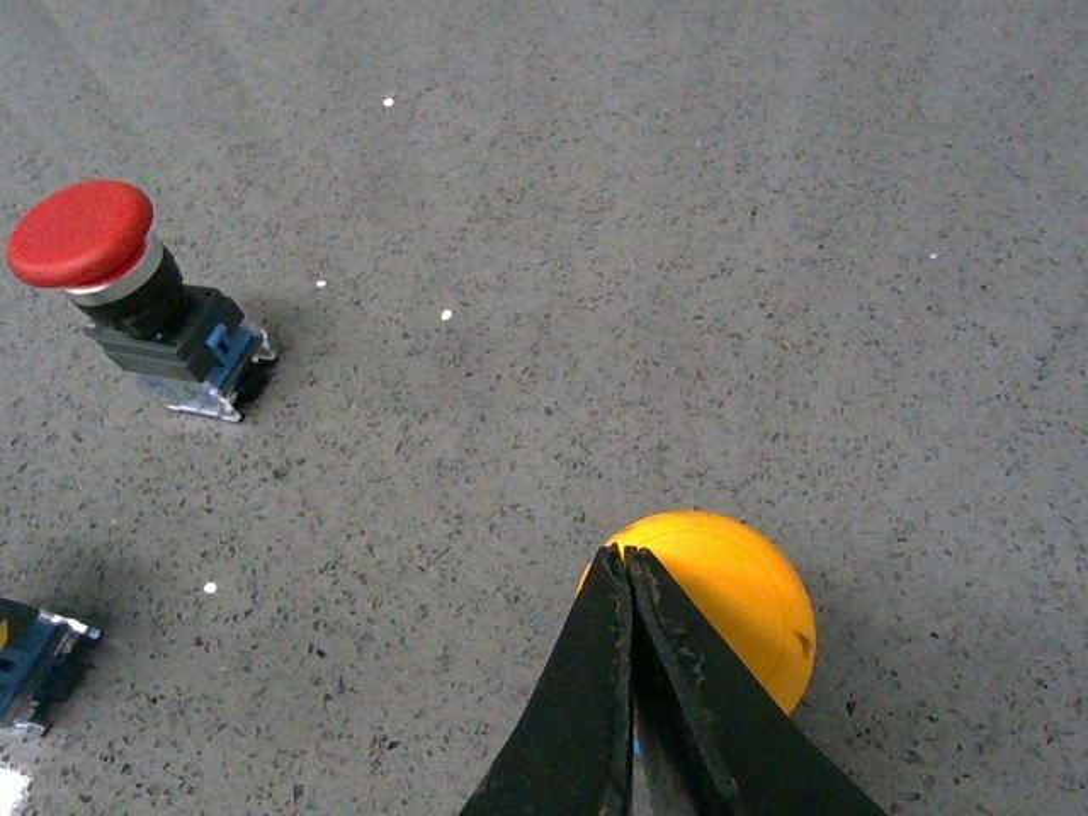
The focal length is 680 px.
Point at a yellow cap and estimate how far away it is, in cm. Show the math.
Position in the image: (735, 594)
Edge pixels: (659, 514), (814, 661)
Size in pixels = sqrt((814 - 659)^2 + (661 - 514)^2) = 214 px
Real size: about 3.3 cm
Depth = focal length * real size / size in pixels = 680 * 3.3 / 214 = 10.5 cm
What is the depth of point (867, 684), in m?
0.171
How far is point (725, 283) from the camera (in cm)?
24.8
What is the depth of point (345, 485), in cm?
22.1
